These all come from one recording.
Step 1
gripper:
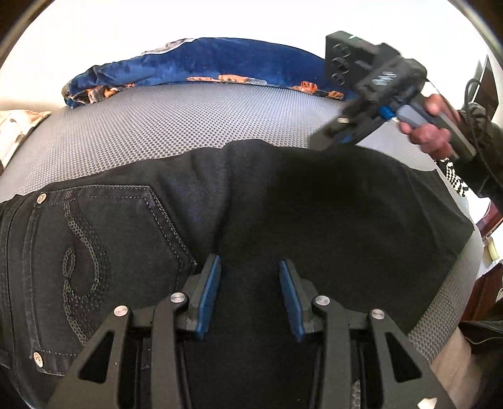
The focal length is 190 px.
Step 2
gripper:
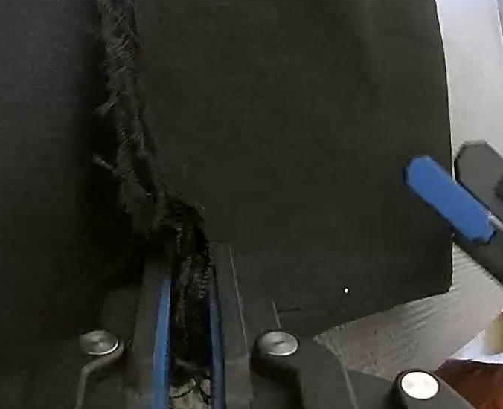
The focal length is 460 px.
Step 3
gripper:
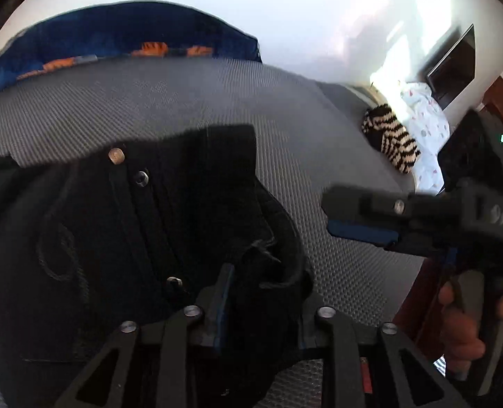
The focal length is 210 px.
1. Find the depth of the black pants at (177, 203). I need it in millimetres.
129 millimeters.
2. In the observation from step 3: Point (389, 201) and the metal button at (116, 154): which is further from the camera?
The metal button at (116, 154).
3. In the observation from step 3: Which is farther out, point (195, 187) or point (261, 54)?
Point (261, 54).
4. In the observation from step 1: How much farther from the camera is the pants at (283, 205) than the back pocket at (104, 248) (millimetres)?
51 millimeters.
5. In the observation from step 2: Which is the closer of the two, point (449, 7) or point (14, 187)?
Point (14, 187).
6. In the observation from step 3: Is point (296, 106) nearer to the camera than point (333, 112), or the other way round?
Point (296, 106).
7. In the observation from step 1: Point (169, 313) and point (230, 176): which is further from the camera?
Point (230, 176).
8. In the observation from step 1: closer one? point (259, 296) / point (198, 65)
Point (259, 296).
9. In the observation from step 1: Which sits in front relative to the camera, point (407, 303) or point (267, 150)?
Point (407, 303).
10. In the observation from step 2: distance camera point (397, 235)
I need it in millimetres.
241 millimeters.
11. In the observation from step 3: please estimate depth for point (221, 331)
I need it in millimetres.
66 millimeters.
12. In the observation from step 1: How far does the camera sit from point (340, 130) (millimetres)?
179 millimeters.
